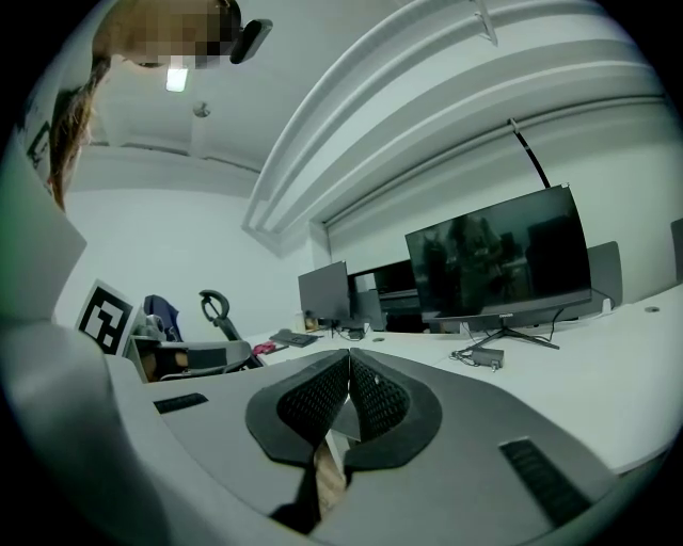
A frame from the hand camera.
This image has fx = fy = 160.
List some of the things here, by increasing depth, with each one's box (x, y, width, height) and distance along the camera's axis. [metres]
- black office chair: [200, 290, 64, 79], 0.558 m
- red cloth: [253, 341, 23, 14], 0.815 m
- black keyboard: [270, 330, 48, 18], 0.989 m
- large black monitor: [299, 262, 52, 58], 1.071 m

